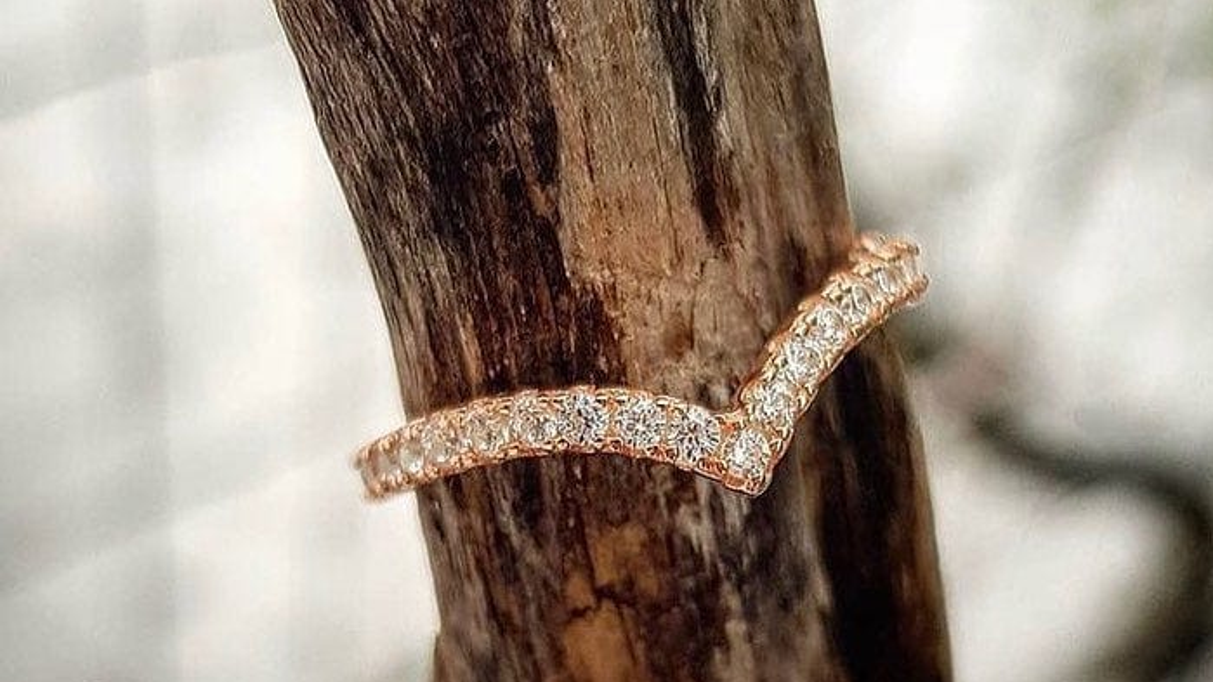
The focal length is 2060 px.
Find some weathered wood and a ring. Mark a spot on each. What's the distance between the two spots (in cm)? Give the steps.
Weathered wood: at (589, 205), depth ≈ 6.8 cm
Ring: at (658, 415), depth ≈ 6.7 cm
Difference in the image plane ≈ 0.7 cm
Depth difference = 6.8 − 6.7 = 0.1 cm
Total distance = √(difference in the image plane² + depth difference²) = √(0.7² + 0.1²) = 0.7 cm
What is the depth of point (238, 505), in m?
0.090
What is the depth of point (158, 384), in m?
0.087
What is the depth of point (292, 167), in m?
0.089
